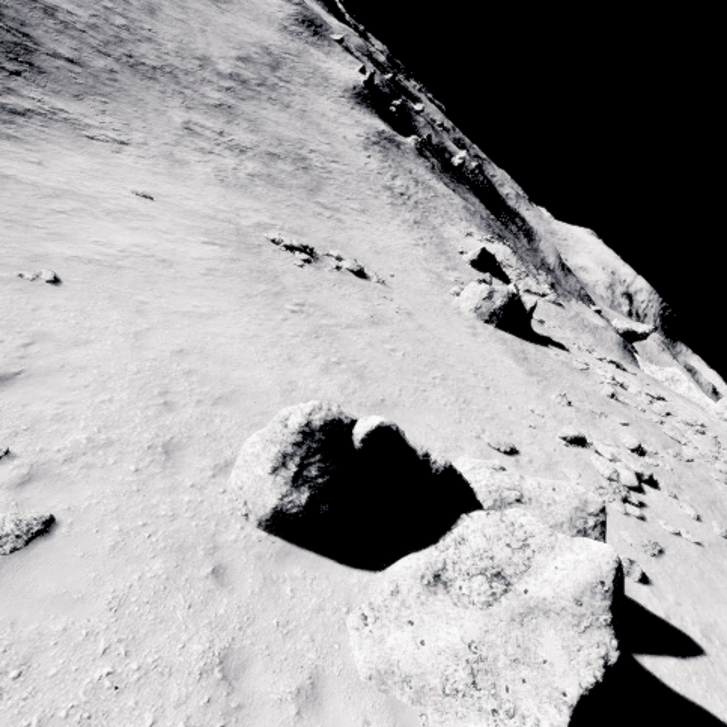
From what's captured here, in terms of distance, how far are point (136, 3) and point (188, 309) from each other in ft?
194

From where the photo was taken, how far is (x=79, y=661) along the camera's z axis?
17.3ft

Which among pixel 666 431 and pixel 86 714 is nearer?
pixel 86 714

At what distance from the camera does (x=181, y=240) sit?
1944cm

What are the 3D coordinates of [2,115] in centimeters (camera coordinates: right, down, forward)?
(-1573, -1076, 2100)

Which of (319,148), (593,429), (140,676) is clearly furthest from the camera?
(319,148)

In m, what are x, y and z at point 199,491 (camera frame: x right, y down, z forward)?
(-2.89, 2.25, 8.23)

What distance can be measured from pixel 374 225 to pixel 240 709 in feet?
143

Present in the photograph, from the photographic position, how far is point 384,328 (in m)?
20.1

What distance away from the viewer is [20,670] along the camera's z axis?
4.97m

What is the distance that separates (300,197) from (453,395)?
2809 centimetres

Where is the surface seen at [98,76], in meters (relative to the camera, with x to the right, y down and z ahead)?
(-18.25, -19.68, 33.61)

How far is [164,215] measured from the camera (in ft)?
69.6

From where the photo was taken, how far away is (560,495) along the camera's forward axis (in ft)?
28.4

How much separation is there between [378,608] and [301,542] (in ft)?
5.57

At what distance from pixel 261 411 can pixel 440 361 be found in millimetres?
9812

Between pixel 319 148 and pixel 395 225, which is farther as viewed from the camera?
pixel 319 148

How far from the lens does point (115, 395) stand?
9.56 metres

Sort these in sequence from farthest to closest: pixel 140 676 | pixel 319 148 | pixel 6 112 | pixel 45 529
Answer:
pixel 319 148
pixel 6 112
pixel 45 529
pixel 140 676

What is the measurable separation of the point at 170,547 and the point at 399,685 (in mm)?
3849

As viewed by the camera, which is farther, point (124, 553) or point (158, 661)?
point (124, 553)

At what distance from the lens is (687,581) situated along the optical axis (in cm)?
1129

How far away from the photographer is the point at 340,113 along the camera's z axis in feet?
251
